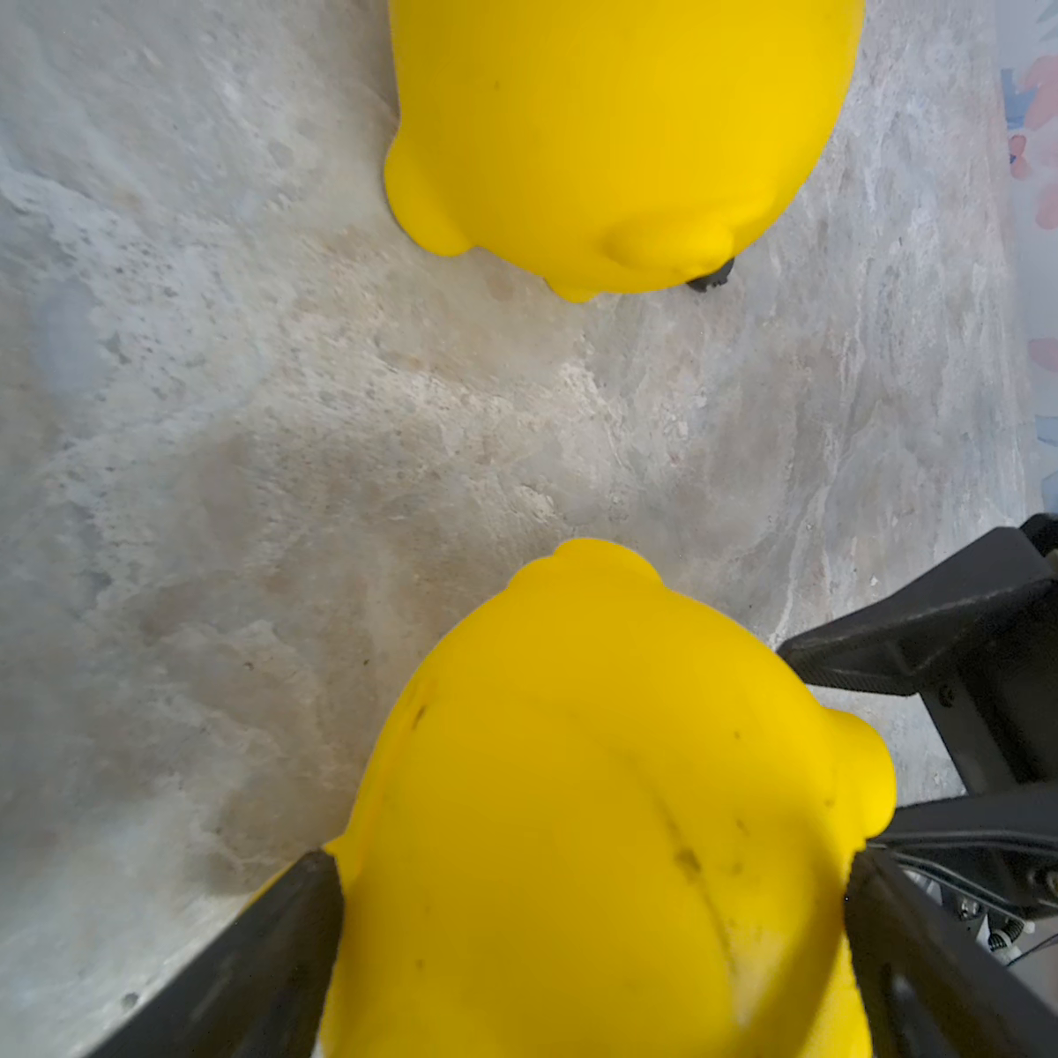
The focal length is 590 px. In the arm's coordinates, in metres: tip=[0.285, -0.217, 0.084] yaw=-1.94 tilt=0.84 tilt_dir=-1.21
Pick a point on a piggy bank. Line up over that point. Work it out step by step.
Piggy bank: at (611, 134)
Spot straight below the gripper: (596, 874)
Gap right in the picture ≈ 0.005 m
Gap up in the picture ≈ 0.118 m
Picture right, in the arm's axes = (cos(yaw), sin(yaw)) = (cos(-1.94), sin(-1.94)) = (-0.361, -0.933)
Picture up, in the arm's axes = (-sin(yaw), cos(yaw)) = (0.933, -0.361)
Move = gap right · picture right + gap up · picture up = 0.005 · (-0.361, -0.933) + 0.118 · (0.933, -0.361) = (0.108, -0.047) m
Target = tip + move = (0.285, -0.217) + (0.108, -0.047) = (0.393, -0.264) m
Distance to move = √(0.108² + (-0.047)²) = 0.118 m
Lined up before moving (within 0.02 m)? 0.118 ≥ 0.02, so no
